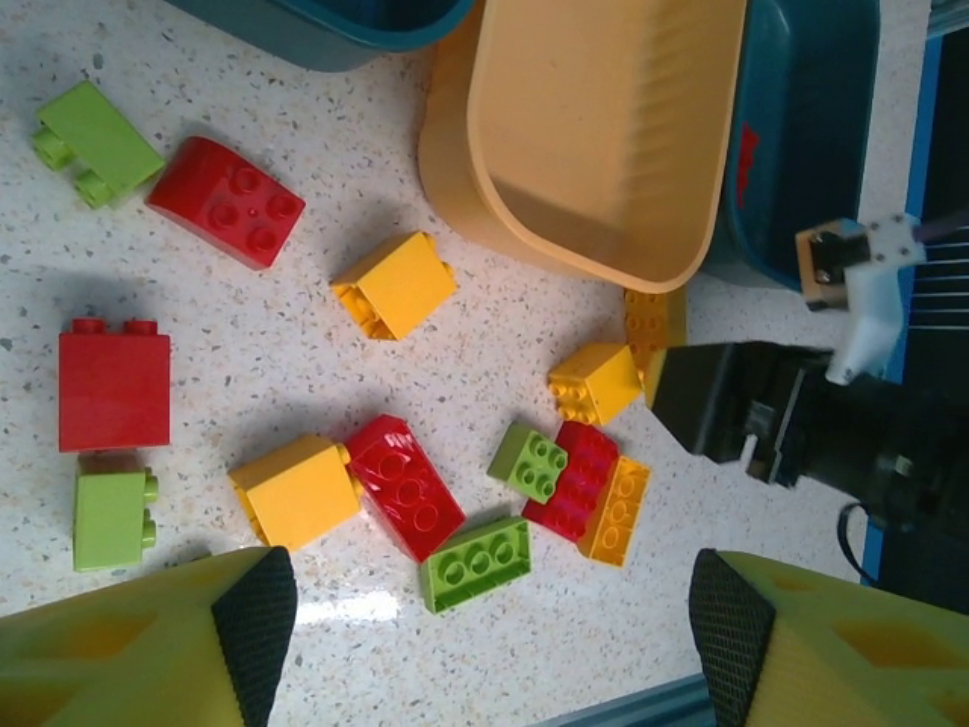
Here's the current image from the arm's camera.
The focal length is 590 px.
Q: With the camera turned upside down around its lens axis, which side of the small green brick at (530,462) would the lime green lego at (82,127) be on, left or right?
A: Right.
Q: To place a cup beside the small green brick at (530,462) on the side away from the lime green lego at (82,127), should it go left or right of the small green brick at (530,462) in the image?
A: Right.
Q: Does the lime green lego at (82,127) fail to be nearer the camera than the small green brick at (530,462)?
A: No.
